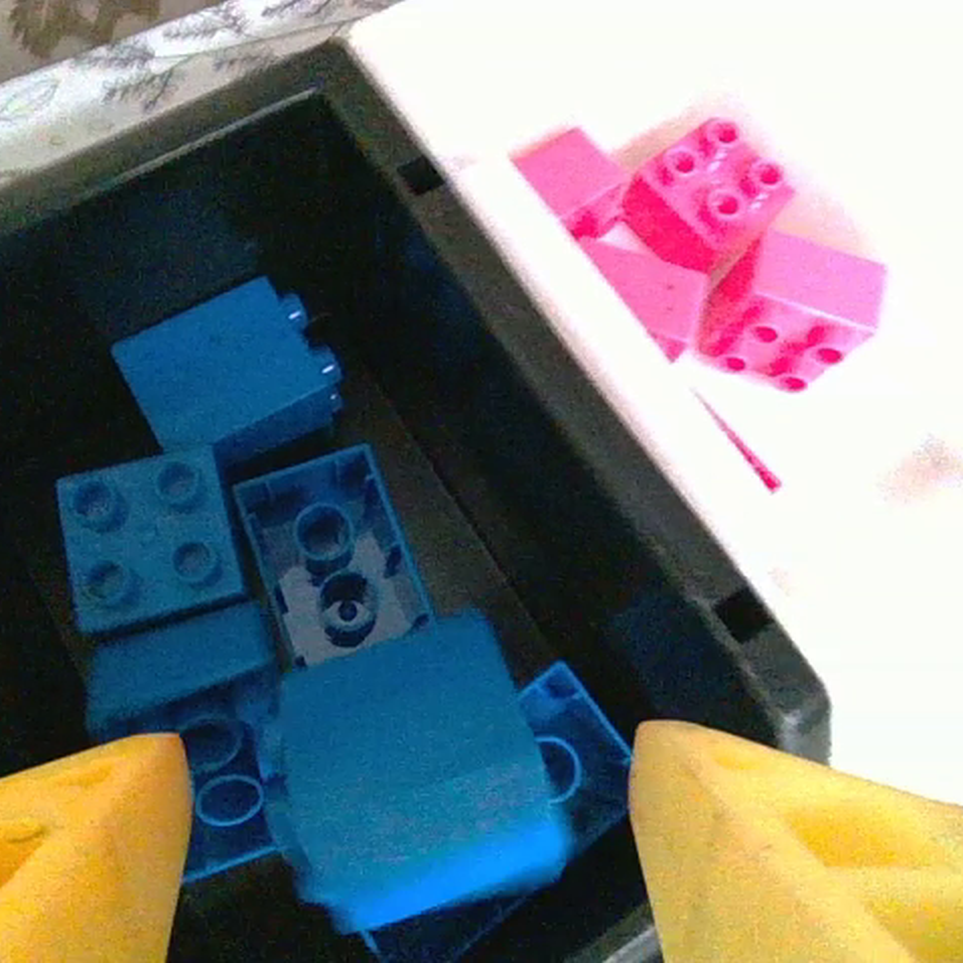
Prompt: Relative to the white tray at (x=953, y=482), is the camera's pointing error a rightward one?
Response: No

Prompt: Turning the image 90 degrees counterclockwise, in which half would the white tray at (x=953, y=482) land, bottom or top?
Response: Top

